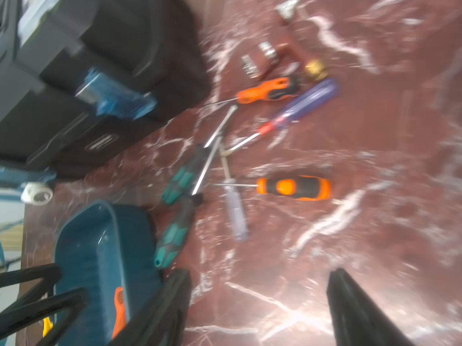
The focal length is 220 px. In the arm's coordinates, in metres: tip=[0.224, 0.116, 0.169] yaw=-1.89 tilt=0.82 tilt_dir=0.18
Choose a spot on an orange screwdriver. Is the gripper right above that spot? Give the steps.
Orange screwdriver: at (306, 187)
Going straight down, the gripper lands at: (325, 239)
Error right in the image: about -0.012 m
Error up in the image: about 0.050 m
Image right, in the arm's axes = (cos(yaw), sin(yaw)) = (cos(-1.89), sin(-1.89)) = (-0.314, -0.949)
Image up, in the arm's axes = (-sin(yaw), cos(yaw)) = (0.949, -0.314)
Move = error right * image right + error up * image up = -0.012 * (-0.314, -0.949) + 0.050 * (0.949, -0.314) = (0.051, -0.004) m
Target = tip + move = (0.224, 0.116) + (0.051, -0.004) = (0.275, 0.112) m
Distance to move = sqrt(0.051^2 + (-0.004)^2) = 0.051 m
Lined up (within 0.02 m)? 0.051 >= 0.02, so no
